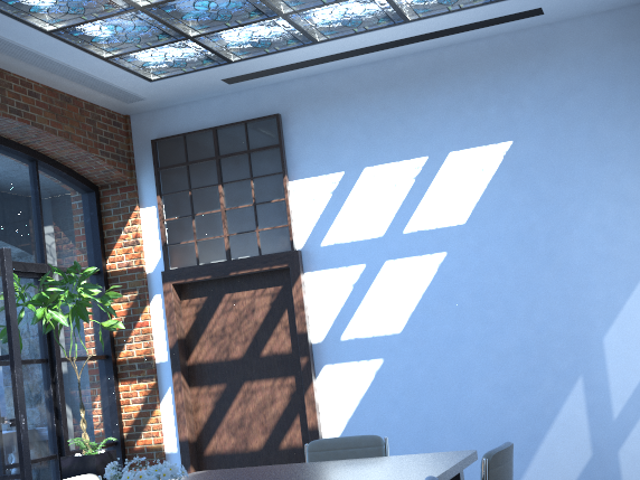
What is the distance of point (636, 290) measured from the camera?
8.04 metres

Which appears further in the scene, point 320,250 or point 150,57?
point 320,250

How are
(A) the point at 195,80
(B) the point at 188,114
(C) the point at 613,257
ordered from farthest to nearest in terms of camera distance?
(B) the point at 188,114, (A) the point at 195,80, (C) the point at 613,257

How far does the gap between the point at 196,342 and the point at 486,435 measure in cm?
286

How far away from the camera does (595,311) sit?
26.7 ft

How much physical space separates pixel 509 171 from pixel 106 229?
3.90 meters

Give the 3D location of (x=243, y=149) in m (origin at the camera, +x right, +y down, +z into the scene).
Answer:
(-0.71, -0.84, 9.25)

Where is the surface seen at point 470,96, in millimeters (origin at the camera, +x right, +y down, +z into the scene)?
(1292, -1225, 8623)

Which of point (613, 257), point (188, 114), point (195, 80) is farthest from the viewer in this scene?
point (188, 114)

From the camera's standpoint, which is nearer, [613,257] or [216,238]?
[613,257]

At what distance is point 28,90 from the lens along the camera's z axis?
8.22 metres

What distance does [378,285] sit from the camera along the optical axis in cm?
876

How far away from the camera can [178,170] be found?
9452mm

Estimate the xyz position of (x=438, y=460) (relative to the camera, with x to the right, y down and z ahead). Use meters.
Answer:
(0.64, 1.19, 5.31)

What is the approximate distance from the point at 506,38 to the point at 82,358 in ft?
15.5

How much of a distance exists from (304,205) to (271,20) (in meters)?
1.98

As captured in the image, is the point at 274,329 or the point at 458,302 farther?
the point at 274,329

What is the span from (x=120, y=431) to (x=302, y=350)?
2.01m

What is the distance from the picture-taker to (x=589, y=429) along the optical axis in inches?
318

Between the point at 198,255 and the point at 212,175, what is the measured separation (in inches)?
30.1

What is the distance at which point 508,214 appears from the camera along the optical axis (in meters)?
8.43

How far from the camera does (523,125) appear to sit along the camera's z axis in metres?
8.45

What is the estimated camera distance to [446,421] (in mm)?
8461
